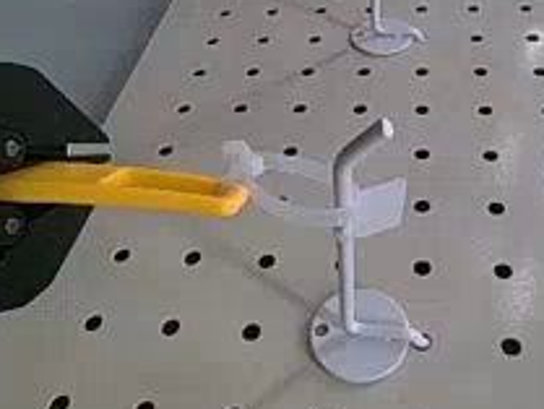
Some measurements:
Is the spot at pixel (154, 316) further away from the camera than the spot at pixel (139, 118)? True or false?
False
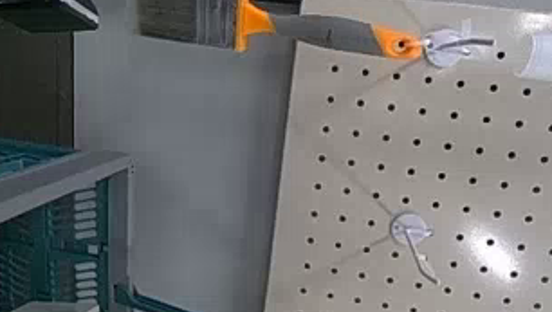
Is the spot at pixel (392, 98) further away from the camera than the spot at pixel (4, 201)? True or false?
True
